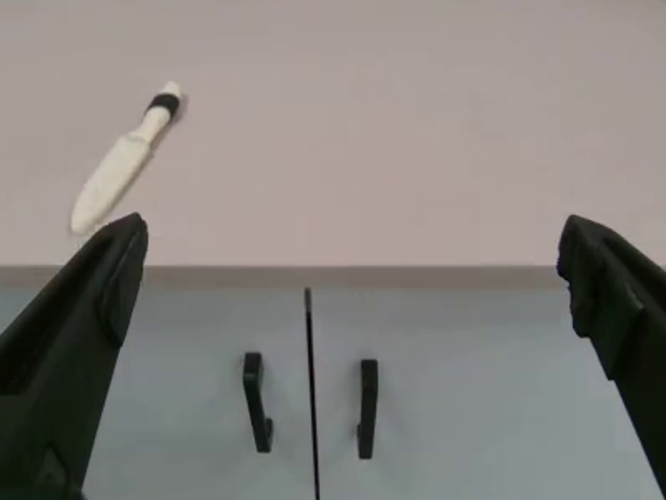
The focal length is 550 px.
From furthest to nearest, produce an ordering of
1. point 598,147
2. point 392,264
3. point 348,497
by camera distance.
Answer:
point 348,497 > point 598,147 > point 392,264

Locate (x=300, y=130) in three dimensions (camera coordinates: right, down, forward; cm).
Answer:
(-2.4, -8.5, 38.9)

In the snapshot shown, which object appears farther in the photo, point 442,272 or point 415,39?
point 415,39

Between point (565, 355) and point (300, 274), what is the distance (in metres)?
0.190

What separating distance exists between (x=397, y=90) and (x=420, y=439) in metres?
0.281

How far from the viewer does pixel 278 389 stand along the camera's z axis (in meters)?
0.405

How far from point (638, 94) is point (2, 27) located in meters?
0.612

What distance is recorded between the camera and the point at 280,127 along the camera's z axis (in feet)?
1.287

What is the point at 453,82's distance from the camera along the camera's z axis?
1.470 ft

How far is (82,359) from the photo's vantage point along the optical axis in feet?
0.287

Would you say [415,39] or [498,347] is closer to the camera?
[498,347]

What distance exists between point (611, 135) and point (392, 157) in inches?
6.47

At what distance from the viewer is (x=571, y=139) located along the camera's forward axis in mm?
387

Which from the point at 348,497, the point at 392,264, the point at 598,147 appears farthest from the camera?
the point at 348,497

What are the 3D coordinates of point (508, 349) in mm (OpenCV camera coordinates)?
(115, 66, 360)

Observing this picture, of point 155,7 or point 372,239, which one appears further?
point 155,7

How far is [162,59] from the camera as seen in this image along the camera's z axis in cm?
48.2

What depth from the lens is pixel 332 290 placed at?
332mm

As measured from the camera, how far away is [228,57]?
1.587 feet

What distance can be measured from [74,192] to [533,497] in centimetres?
46.3

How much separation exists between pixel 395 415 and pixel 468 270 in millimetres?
164

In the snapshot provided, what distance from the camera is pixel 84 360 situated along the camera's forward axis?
0.290 ft

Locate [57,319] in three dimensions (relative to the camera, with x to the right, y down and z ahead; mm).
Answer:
(-46, 12, 89)
